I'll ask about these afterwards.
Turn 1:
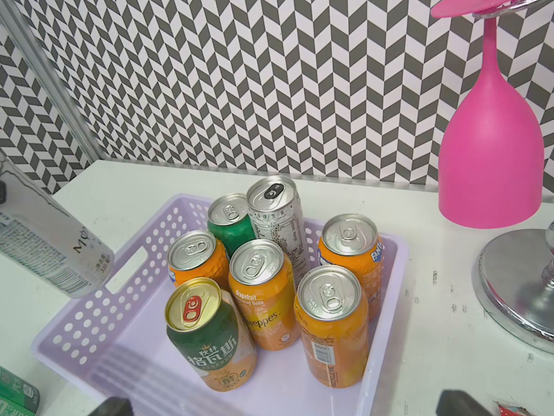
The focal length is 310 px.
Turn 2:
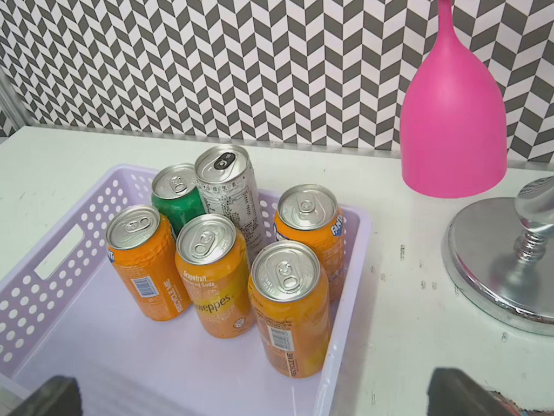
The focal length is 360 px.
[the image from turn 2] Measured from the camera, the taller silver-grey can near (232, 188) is three hundred thirty-six millimetres away.
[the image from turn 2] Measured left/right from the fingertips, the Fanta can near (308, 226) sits sixty-one millimetres to the right.
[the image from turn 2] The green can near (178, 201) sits two hundred seventy-seven millimetres from the gripper's fingertips.
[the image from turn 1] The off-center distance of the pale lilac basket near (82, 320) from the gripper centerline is two hundred twenty-seven millimetres to the left.
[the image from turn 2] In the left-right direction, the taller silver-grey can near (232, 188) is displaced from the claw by three millimetres to the left.
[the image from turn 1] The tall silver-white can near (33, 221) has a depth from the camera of two hundred forty-seven millimetres.
